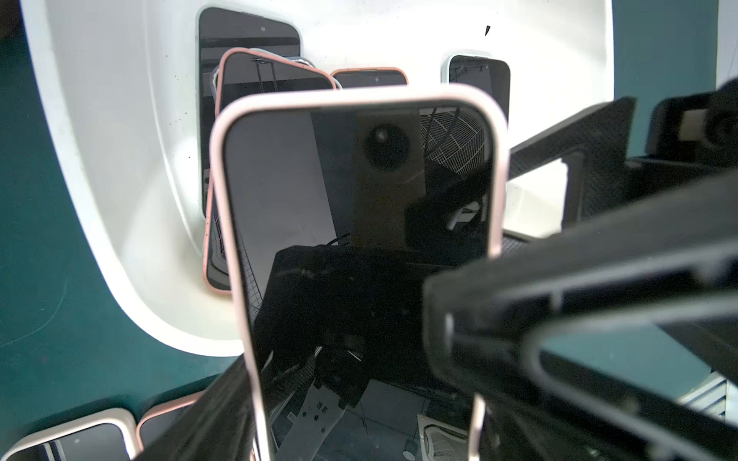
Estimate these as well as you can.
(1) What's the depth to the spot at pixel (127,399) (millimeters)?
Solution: 201 mm
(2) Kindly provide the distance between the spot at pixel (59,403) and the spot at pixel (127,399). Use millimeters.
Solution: 41 mm
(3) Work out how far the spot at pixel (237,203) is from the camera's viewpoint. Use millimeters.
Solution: 72 mm
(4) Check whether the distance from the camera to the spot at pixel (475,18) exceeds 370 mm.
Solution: no
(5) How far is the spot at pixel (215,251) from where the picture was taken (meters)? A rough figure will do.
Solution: 0.17 m
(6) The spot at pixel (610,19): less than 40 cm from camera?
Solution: yes
